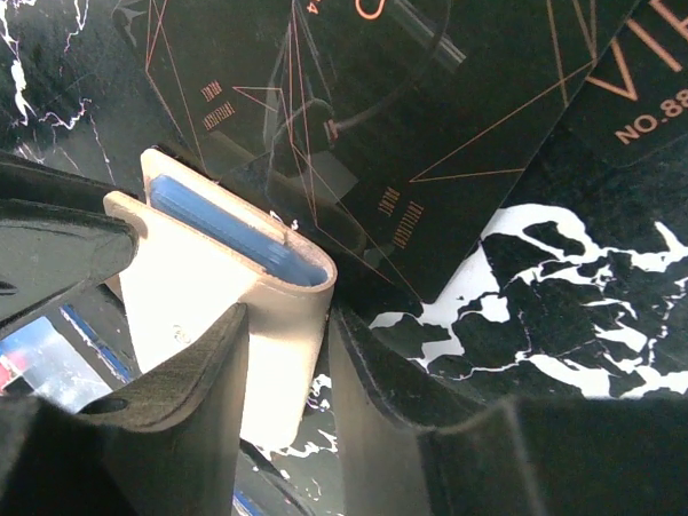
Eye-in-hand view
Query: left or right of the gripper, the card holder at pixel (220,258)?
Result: left
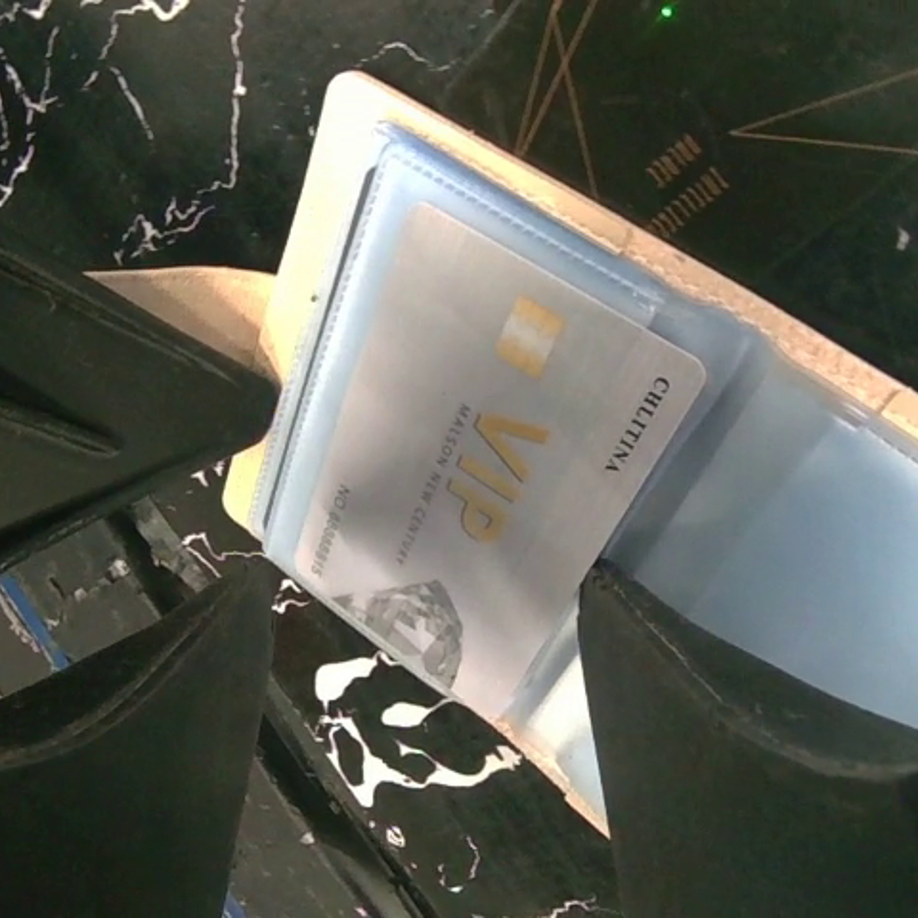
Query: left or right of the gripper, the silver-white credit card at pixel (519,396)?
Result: right
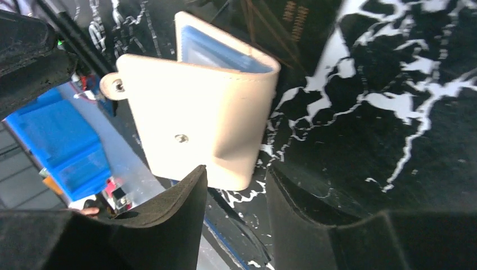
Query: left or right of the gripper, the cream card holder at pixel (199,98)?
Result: left
